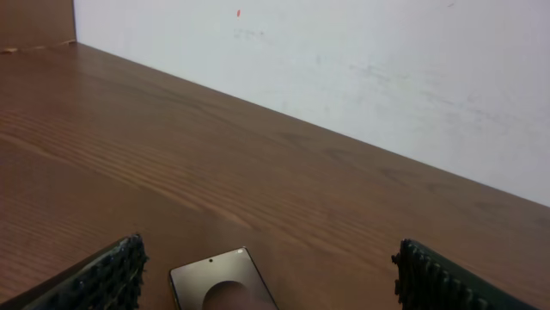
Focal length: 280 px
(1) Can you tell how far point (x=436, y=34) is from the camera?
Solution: 49.7 cm.
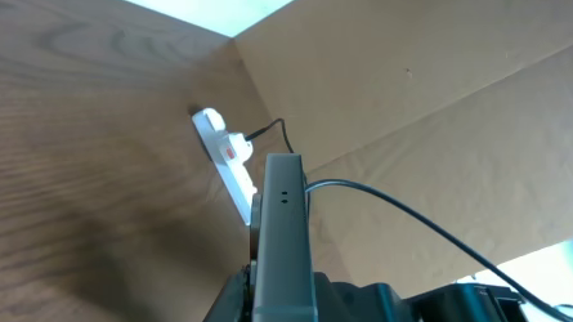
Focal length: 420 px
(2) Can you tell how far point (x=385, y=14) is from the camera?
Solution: 100.8 cm.
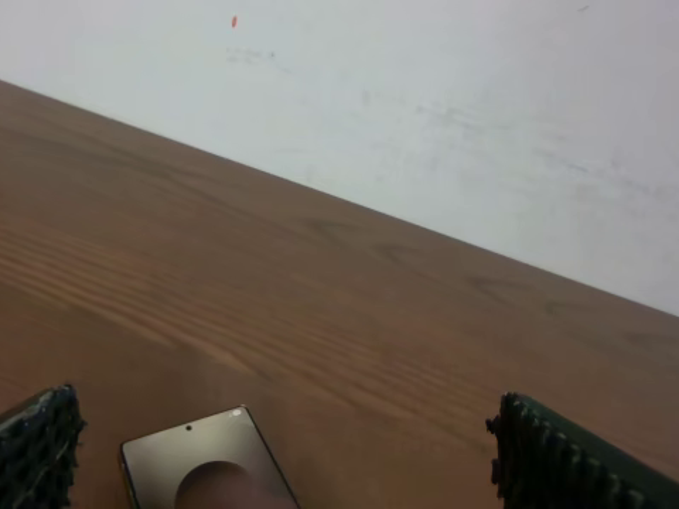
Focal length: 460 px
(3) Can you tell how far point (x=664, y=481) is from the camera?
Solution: 6.5 cm.
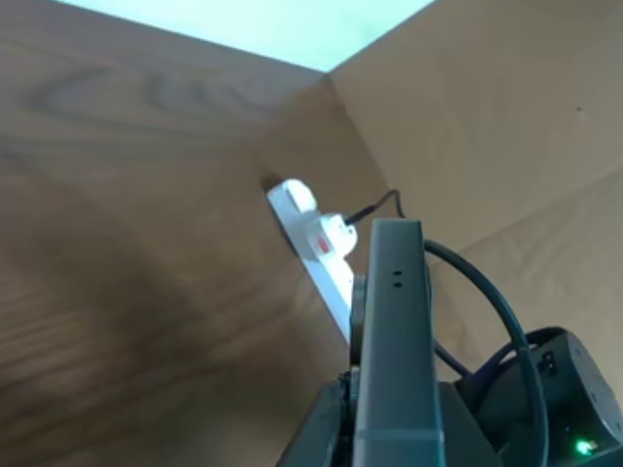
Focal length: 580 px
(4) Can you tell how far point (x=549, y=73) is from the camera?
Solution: 92.2 cm.
